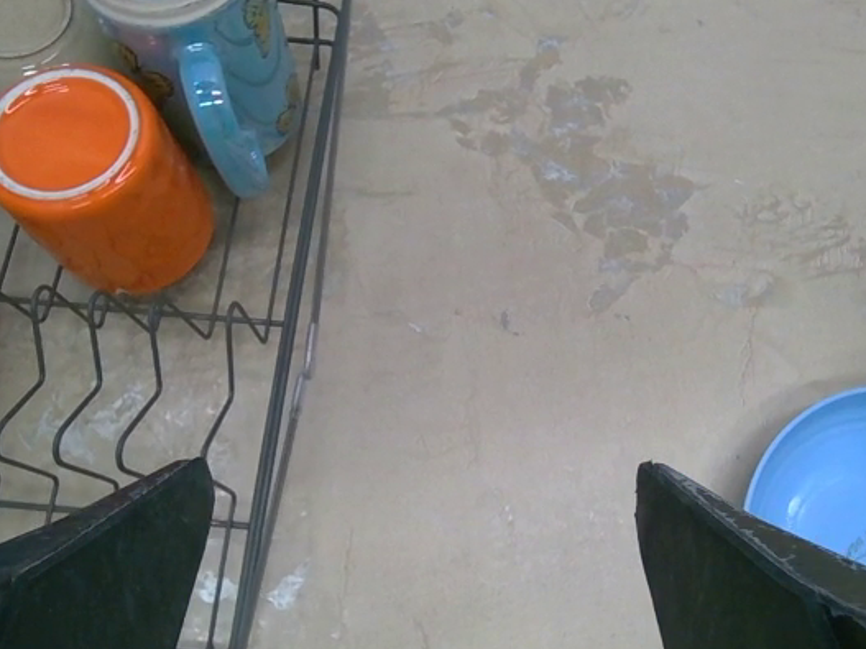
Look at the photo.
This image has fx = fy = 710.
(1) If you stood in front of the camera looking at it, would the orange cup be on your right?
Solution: yes
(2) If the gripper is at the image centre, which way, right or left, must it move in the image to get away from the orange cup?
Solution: right
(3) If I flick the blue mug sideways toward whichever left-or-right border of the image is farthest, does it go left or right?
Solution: right
